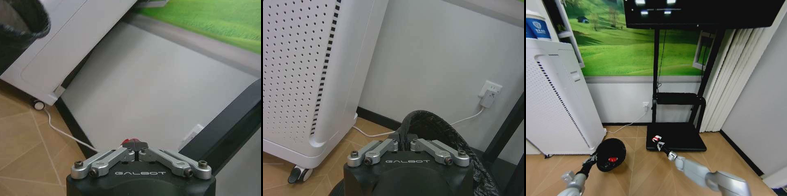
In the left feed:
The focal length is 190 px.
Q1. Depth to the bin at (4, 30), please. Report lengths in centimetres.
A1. 31.4 cm

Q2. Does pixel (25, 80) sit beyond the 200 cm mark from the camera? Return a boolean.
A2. false

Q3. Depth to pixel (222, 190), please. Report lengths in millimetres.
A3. 551 mm

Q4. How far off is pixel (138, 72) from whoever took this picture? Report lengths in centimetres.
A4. 93.8 cm

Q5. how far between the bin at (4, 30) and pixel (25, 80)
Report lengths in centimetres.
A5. 48.1 cm

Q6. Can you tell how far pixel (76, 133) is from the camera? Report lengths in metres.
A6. 0.933 m

